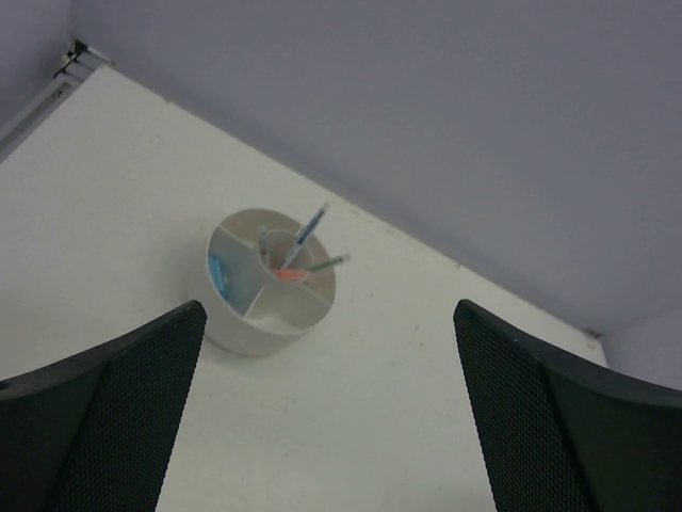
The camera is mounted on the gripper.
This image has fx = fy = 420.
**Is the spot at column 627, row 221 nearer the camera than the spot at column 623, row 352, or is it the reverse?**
The spot at column 627, row 221.

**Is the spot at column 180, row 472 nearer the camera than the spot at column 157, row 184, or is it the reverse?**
The spot at column 180, row 472.

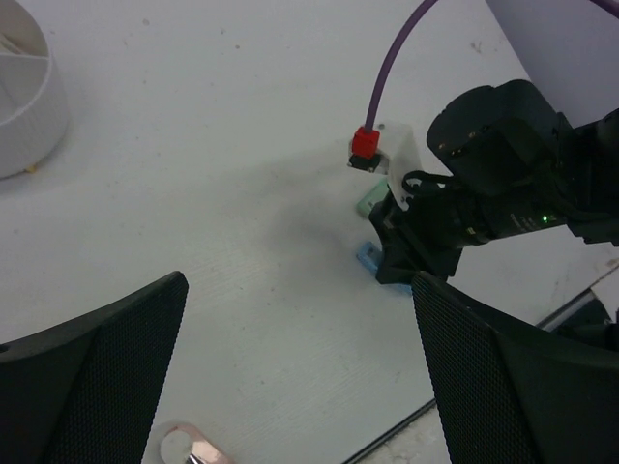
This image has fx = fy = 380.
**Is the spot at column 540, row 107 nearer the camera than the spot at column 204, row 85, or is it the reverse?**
The spot at column 540, row 107.

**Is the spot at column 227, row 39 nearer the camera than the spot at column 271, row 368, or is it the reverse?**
The spot at column 271, row 368.

